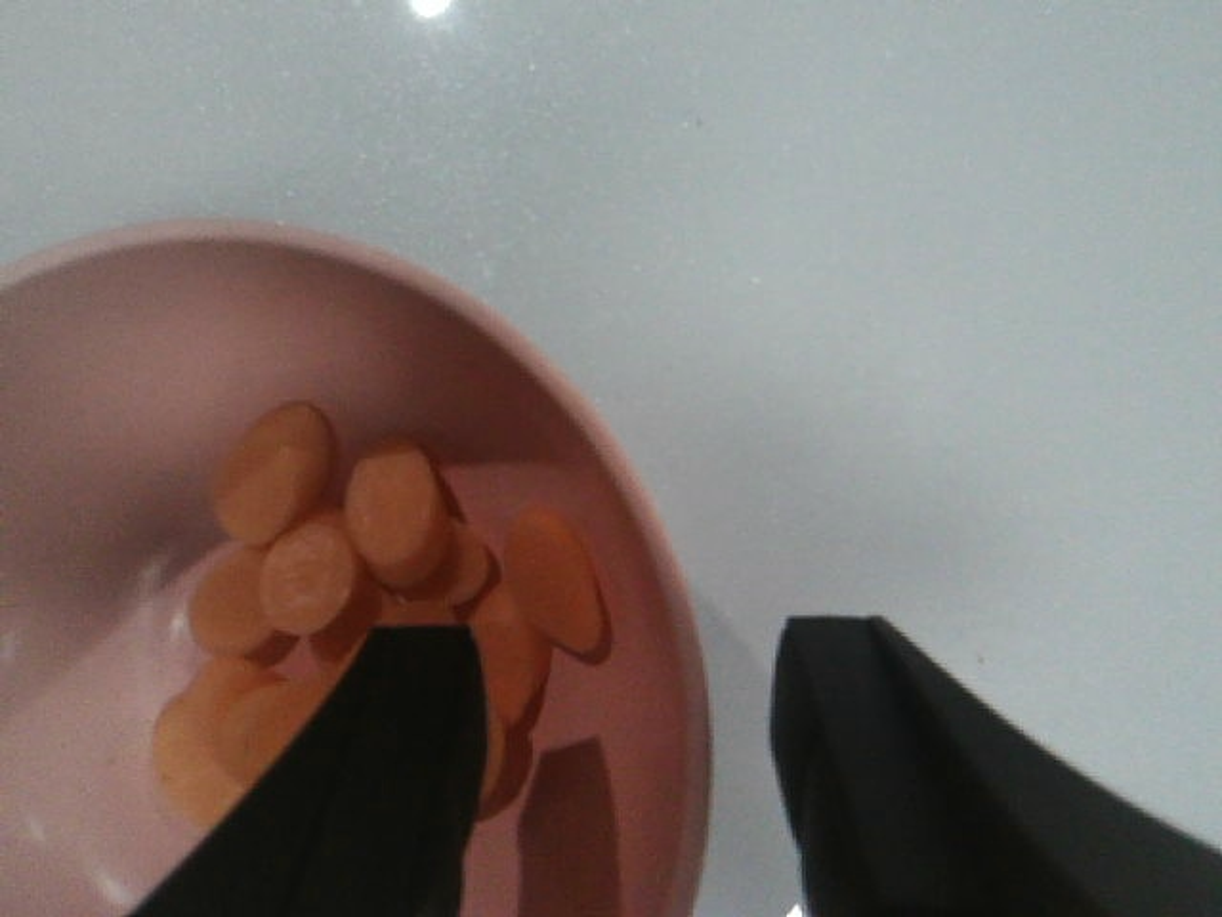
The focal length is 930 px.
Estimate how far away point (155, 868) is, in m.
0.168
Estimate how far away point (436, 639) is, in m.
0.106
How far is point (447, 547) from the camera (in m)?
0.167
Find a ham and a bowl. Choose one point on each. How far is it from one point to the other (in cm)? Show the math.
Ham: pixel (400, 512), depth ≈ 16.5 cm
Bowl: pixel (134, 365), depth ≈ 15.5 cm
Difference in the image plane ≈ 4.8 cm
Depth difference = 16.5 − 15.5 = 1.0 cm
Total distance = √(difference in the image plane² + depth difference²) = √(4.8² + 1.0²) = 4.9 cm
